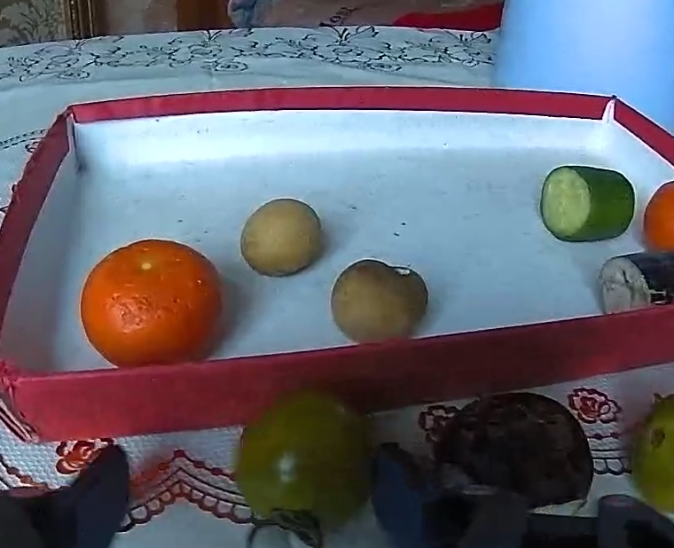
**As seen in the photo, which lies farther from the camera: the point at (436,405) or the point at (607,547)?**
the point at (436,405)

**Compute the depth of the point at (374,323) in camera coordinates. (Unit: mm)**
about 203 mm

**whether the point at (66,93) is farther from the viewer than the point at (145,210)
Reply YES or NO.**
YES

**Camera distance of the point at (604,188) (mm)?**
about 267 mm

**depth of the point at (82,170)
(Unit: mm)**
about 307 mm

